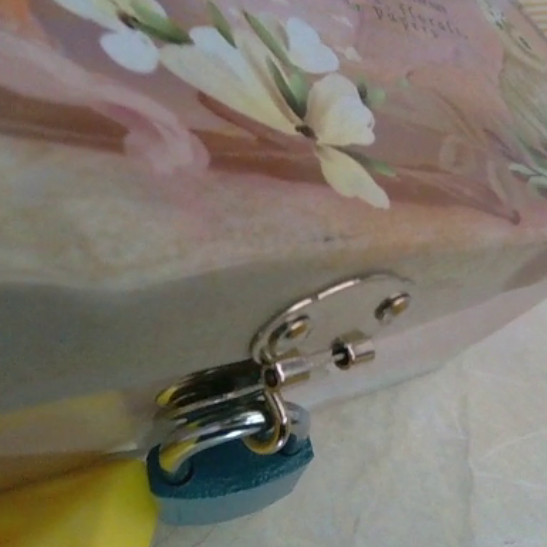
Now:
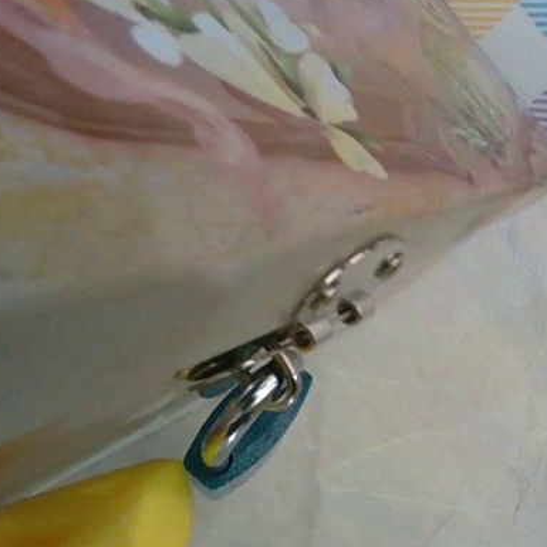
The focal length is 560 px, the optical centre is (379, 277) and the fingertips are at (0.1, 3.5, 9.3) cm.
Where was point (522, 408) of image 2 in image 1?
out of view
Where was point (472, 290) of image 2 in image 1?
out of view
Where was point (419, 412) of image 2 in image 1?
out of view
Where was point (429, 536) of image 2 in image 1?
out of view
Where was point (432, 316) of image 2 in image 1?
out of view
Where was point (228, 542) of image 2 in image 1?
[408, 510]
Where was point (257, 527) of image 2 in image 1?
[428, 500]
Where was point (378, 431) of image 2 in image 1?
[514, 426]
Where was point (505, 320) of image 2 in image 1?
out of view
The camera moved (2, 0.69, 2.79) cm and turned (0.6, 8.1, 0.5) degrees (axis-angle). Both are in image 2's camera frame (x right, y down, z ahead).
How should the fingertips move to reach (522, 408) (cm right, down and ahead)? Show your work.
In image 1: out of view, so can't triangulate
Estimated depth ≈ 24.8 cm
Right of the camera = (x - centre x) * depth / focal length = (522 - 379) * 24.8 / 560 = 6.3 cm
Down from the camera = (y - centre y) * depth / focal length = (408 - 277) * 24.8 / 560 = 5.8 cm
From the fingertips = (right, down, depth) - fingertips = (6.3, 5.8, 24.8) - (0.1, 3.5, 9.3) = (6.2, 2.3, 15.5) cm
Between the fingers? no
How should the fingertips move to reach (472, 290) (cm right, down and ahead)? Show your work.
In image 1: out of view, so can't triangulate
Estimated depth ≈ 28.0 cm
Right of the camera = (x - centre x) * depth / focal length = (472 - 379) * 28.0 / 560 = 4.7 cm
Down from the camera = (y - centre y) * depth / focal length = (290 - 277) * 28.0 / 560 = 0.7 cm
From the fingertips = (right, down, depth) - fingertips = (4.7, 0.7, 28.0) - (0.1, 3.5, 9.3) = (4.6, -2.8, 18.7) cm
Between the fingers? no
